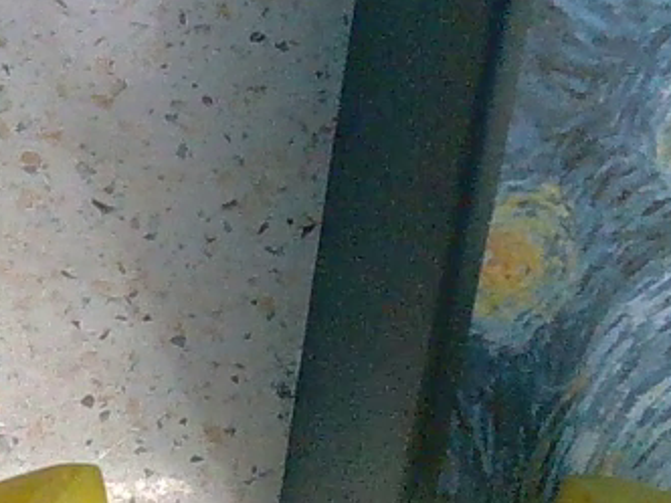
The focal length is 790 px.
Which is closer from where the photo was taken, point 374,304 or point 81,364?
point 374,304

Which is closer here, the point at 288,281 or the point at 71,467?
the point at 71,467

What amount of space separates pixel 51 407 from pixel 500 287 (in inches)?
3.72

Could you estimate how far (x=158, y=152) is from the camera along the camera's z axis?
0.136 metres

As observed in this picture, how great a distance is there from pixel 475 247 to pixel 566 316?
1.6 centimetres

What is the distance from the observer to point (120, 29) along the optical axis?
0.418ft

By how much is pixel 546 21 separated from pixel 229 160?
77mm

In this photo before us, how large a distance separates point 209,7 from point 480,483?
3.48 inches

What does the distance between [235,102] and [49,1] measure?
0.115ft

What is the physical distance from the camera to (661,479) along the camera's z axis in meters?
0.096

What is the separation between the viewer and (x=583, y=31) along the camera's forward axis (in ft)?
0.257

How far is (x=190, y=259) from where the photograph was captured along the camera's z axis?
145 millimetres

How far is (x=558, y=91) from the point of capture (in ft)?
0.261

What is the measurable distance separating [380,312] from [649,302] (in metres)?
0.032

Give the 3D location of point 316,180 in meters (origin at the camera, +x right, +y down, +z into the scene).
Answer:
(-0.004, -0.014, 0.150)

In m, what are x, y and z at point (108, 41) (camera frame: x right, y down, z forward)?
(-0.037, -0.035, 0.127)

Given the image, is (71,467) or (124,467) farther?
(124,467)

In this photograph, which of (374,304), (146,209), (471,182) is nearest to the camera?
(471,182)

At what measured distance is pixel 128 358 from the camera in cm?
14.6

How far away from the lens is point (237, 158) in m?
0.143

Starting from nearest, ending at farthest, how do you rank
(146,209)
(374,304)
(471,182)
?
1. (471,182)
2. (374,304)
3. (146,209)

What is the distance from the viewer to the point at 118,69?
0.129 meters

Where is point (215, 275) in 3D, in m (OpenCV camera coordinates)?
(-0.023, 0.004, 0.148)
